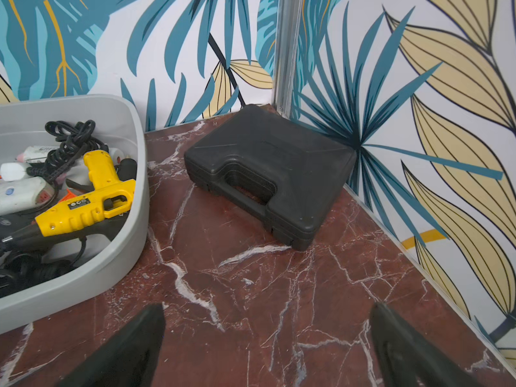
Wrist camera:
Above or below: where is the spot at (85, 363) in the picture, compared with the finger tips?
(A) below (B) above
A
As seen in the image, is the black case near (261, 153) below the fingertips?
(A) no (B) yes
A
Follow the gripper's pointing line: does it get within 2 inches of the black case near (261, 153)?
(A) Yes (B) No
A
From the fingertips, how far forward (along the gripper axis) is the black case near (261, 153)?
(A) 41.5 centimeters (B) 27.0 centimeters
B
